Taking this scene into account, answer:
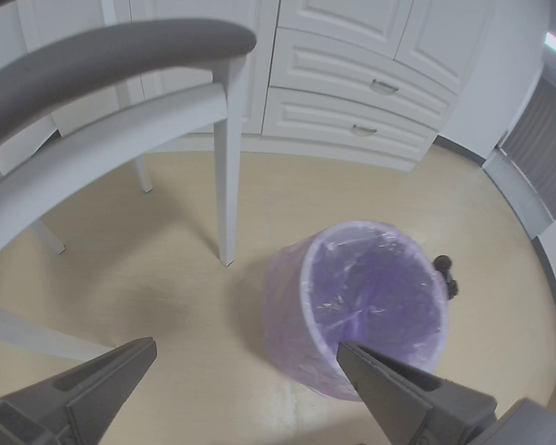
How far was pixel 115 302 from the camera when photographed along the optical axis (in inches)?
13.52

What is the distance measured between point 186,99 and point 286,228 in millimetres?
456

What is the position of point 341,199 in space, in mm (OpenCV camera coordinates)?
(225, -82, 716)

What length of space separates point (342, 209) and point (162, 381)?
686 millimetres

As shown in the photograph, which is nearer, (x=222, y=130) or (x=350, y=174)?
(x=222, y=130)

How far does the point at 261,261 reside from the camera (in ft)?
1.631

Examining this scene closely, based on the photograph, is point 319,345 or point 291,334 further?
point 291,334

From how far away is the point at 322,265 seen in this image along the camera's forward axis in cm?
26.8

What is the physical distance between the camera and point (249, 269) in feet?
1.562

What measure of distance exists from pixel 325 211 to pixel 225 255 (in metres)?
0.369

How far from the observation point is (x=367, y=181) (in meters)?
0.832

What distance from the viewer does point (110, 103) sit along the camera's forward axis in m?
0.488

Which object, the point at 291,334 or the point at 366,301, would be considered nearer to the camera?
the point at 291,334

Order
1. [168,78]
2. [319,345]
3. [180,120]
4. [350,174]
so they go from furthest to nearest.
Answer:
[350,174] → [168,78] → [319,345] → [180,120]

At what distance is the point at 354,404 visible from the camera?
0.324 meters

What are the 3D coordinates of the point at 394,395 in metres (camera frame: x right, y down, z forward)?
(0.040, 0.053, 0.047)

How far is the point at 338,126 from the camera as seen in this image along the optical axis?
74.9 centimetres

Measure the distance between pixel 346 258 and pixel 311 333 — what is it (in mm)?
146

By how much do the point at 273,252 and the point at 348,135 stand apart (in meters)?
0.581

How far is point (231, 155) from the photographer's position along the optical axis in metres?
0.248

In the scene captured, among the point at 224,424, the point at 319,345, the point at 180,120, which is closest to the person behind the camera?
the point at 180,120

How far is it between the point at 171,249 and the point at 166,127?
0.384 m

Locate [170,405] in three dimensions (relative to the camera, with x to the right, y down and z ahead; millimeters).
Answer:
(-189, 342, 253)
